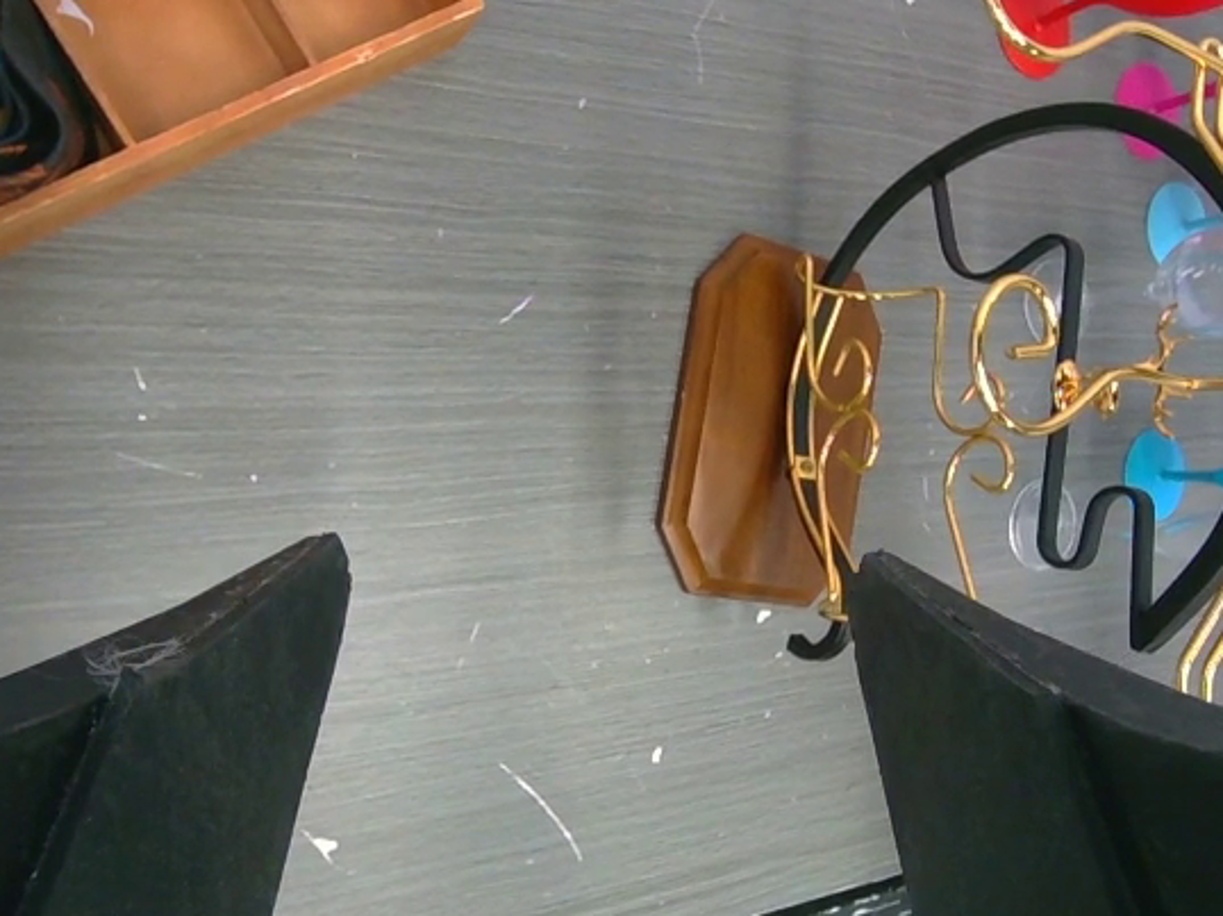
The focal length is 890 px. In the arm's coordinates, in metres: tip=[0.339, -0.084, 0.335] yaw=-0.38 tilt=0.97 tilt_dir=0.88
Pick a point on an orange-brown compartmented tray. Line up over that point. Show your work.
Orange-brown compartmented tray: pixel (208, 28)
Where the gripper would land: (334, 500)
Gap right in the picture ≈ -0.063 m
Gap up in the picture ≈ 0.219 m
Picture right, in the arm's axes = (cos(yaw), sin(yaw)) = (cos(-0.38), sin(-0.38)) = (0.929, -0.371)
Picture up, in the arm's axes = (-sin(yaw), cos(yaw)) = (0.371, 0.929)
Move = gap right * picture right + gap up * picture up = -0.063 * (0.929, -0.371) + 0.219 * (0.371, 0.929) = (0.023, 0.227) m
Target = tip + move = (0.339, -0.084) + (0.023, 0.227) = (0.362, 0.143) m
Length of the move = sqrt(0.023^2 + 0.227^2) = 0.228 m
Already lined up (within 0.02 m)? 0.228 >= 0.02, so no
